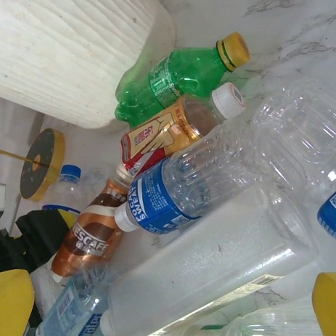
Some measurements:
Left/right offset of the copper-brown bottle located at [95, 235] with respect to the end effector?
1: left 9cm
2: right 9cm
-> 1
quick check: the frosted white bottle located at [214, 276] left or right of the tool tip
1: right
2: left
-> 1
Check whether the Pocari bottle located at [178, 189] sits less than 9cm away from the jaw tips.
1: Yes
2: No
-> 2
What's the approach distance from the fingertips to the copper-brown bottle located at [95, 235]?
1: 11cm
2: 20cm
3: 37cm
-> 2
